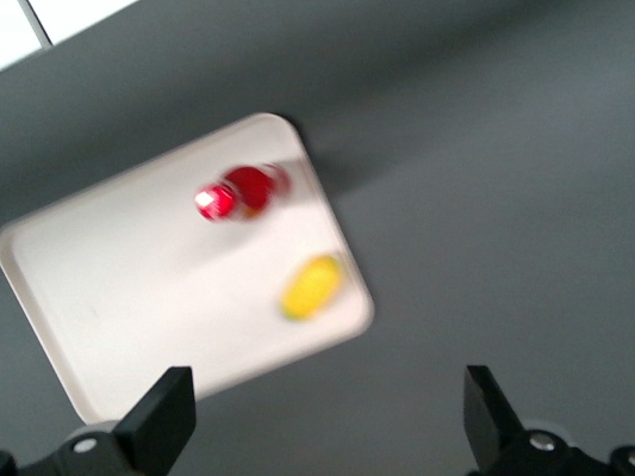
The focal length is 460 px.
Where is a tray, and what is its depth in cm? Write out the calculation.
Pixel: (135, 276)
Edge pixels: (41, 343), (332, 213)
Span in the image = √((332 - 41)² + (343 - 213)²) = 319 px
Real span ≈ 37.6 cm
Depth = focal length · real span / span in the image = 460 · 37.6 / 319 = 54.2 cm
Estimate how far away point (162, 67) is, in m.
0.49
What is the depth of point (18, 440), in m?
0.55
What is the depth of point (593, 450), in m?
0.54
